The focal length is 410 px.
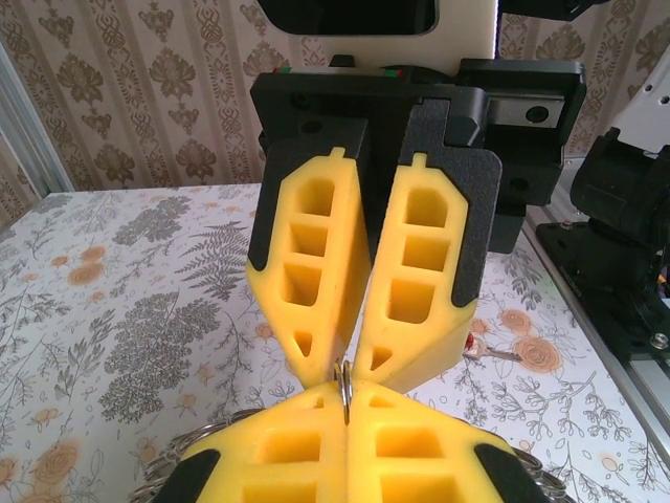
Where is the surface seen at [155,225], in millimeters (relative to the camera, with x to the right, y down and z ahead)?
(-254, -36, 563)

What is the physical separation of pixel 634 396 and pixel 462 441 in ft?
1.130

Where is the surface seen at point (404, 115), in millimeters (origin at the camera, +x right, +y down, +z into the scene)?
(19, -39, 117)

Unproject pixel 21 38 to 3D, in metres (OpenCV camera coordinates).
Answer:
(-0.452, -0.304, 0.576)

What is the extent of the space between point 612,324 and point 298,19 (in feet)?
1.285

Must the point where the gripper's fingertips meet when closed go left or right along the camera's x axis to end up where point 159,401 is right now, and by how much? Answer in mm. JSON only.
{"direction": "left", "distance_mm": 152}

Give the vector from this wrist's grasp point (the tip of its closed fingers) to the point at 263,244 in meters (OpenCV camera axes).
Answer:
(-0.022, -0.036, 0.016)

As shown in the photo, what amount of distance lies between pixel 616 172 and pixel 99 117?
70.2 cm

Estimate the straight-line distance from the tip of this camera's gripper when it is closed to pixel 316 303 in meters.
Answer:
0.024

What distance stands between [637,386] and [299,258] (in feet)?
1.156

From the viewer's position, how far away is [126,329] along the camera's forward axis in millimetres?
409

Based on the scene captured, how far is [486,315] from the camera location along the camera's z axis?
0.396 metres

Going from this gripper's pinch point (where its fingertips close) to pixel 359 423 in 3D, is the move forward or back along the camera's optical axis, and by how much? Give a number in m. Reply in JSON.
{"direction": "back", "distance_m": 0.023}

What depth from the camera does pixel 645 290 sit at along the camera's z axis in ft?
1.283

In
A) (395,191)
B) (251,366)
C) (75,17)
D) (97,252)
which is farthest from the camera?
(75,17)

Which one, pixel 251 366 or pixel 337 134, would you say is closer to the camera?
pixel 337 134

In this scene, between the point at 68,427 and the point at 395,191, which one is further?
the point at 68,427

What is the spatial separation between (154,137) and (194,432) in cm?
51.7

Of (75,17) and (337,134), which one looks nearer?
(337,134)

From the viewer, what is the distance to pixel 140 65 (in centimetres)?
59.6

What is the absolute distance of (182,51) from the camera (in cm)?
58.4

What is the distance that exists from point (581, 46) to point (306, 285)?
66.1cm

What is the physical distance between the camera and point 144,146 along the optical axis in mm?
672

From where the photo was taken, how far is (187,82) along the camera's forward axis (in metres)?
0.610

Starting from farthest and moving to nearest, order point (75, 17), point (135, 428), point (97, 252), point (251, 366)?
1. point (75, 17)
2. point (97, 252)
3. point (251, 366)
4. point (135, 428)

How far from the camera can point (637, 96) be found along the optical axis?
1.063 ft

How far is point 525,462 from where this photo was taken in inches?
11.04
